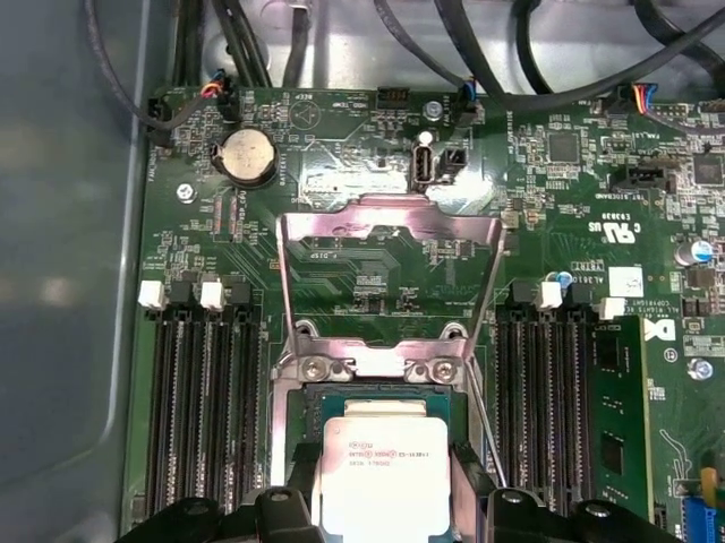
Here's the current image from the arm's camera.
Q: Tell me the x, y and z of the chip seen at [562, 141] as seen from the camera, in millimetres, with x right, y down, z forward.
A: (80, -53, 177)
